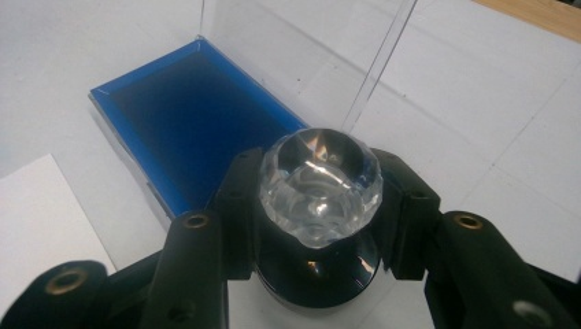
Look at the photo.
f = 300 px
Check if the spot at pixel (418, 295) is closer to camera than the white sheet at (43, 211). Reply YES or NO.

YES

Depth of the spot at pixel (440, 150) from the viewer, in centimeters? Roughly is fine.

That's 18cm.

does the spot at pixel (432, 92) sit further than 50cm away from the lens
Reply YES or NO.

NO

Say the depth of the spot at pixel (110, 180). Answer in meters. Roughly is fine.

0.17m, roughly.

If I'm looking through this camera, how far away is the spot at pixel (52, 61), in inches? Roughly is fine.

The camera is 9in from the spot at pixel (52, 61).

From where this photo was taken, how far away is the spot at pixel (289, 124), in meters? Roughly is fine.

Looks like 0.17m.

